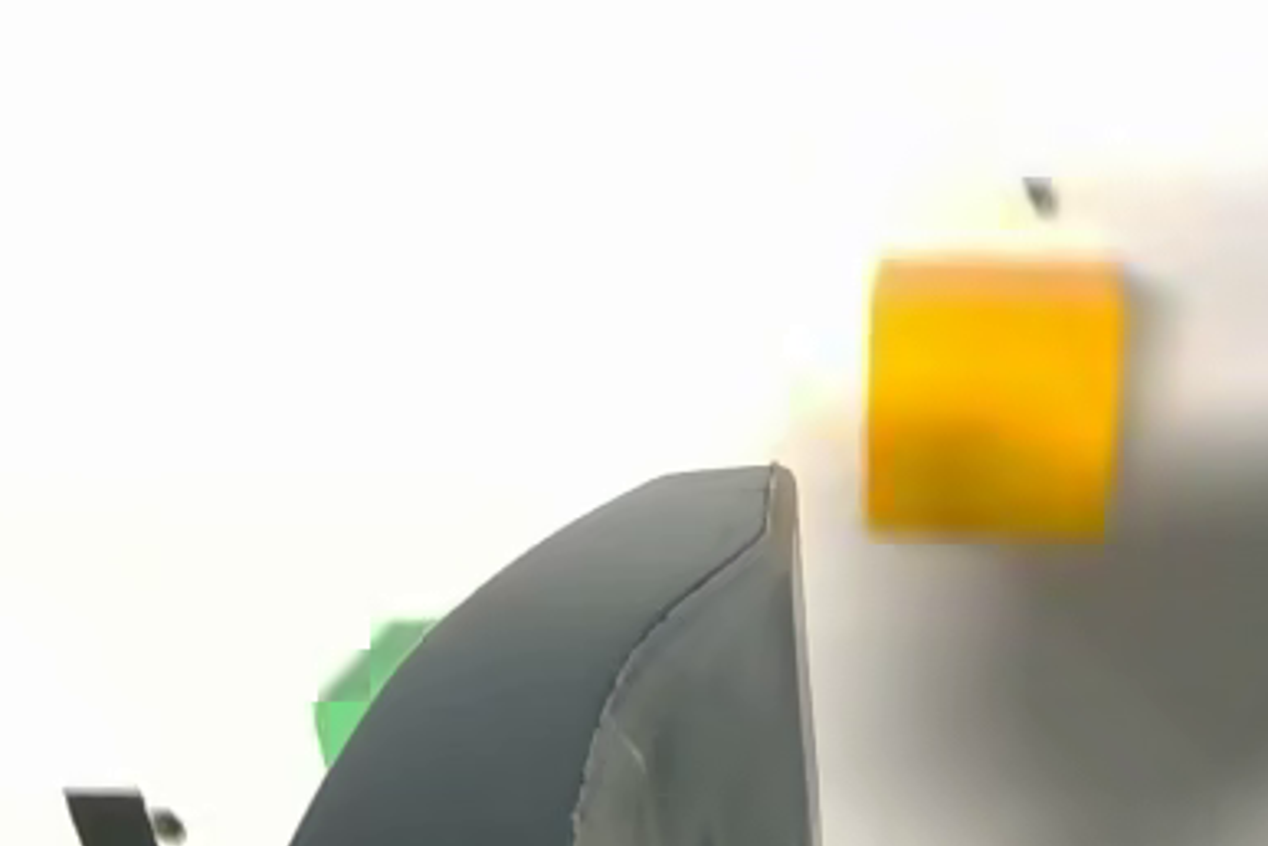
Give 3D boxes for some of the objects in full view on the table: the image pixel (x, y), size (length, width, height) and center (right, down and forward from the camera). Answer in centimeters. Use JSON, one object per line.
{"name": "orange cube", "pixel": [994, 382], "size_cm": [4.0, 3.9, 4.1], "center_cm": [6.1, -0.7, 21.8]}

